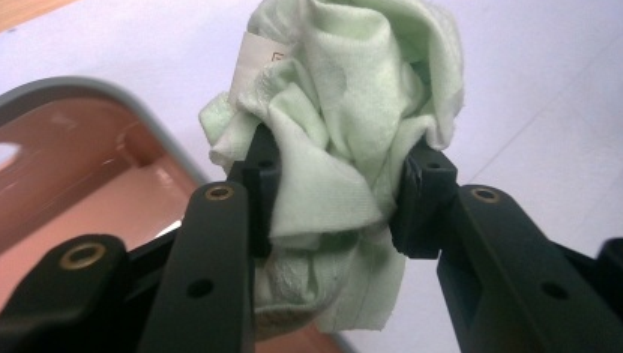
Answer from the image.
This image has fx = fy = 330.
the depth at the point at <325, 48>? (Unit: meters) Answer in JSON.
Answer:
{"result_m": 0.091}
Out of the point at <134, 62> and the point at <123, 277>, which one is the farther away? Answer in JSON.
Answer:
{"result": "point at <134, 62>"}
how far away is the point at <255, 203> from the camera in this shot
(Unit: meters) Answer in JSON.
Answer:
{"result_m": 0.086}
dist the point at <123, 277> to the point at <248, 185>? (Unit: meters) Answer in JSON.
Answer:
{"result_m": 0.035}
